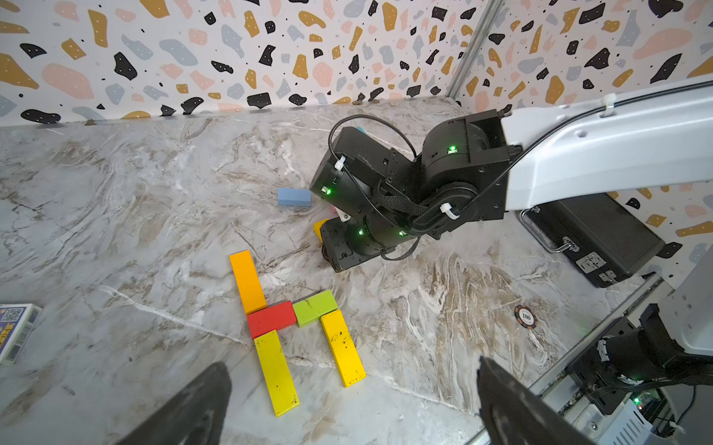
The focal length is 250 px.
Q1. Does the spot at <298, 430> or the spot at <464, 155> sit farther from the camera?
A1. spot at <298, 430>

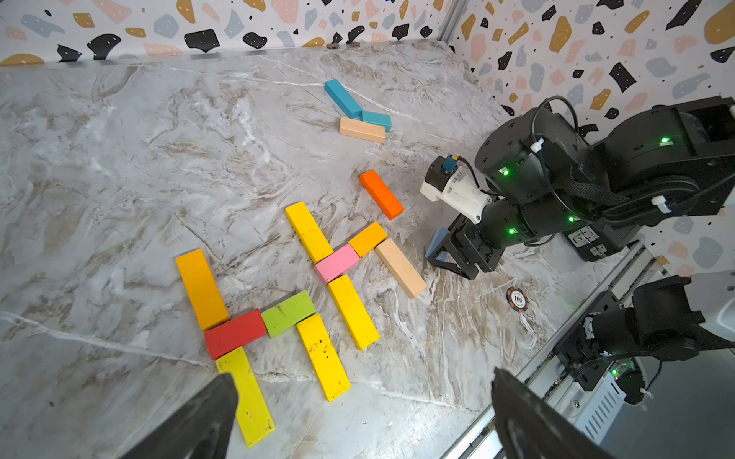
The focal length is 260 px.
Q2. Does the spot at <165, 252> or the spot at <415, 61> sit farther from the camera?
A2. spot at <415, 61>

